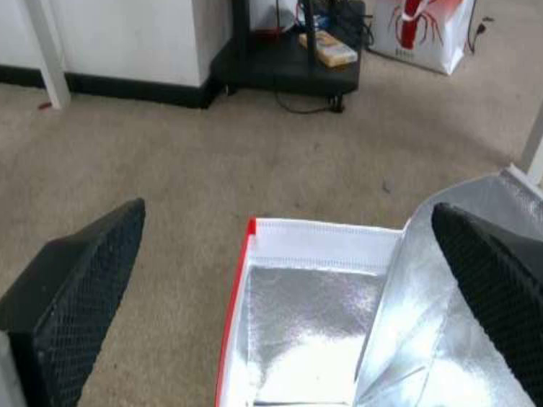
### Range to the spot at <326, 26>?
1171 mm.

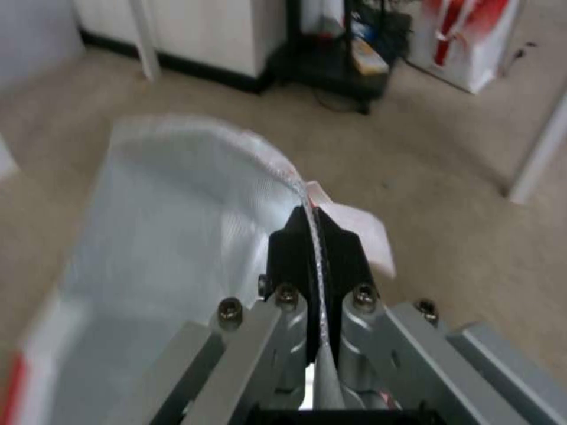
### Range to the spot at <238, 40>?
946 mm.

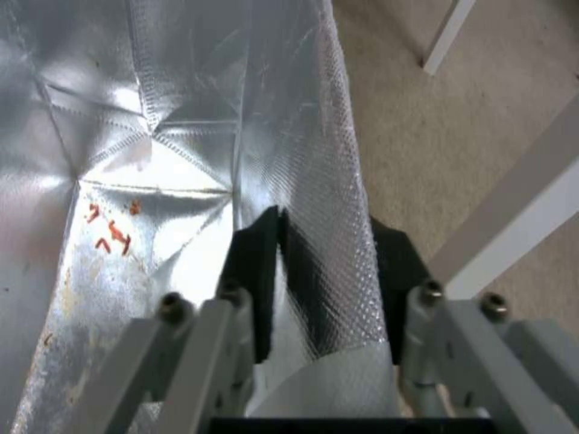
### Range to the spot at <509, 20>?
1033 mm.

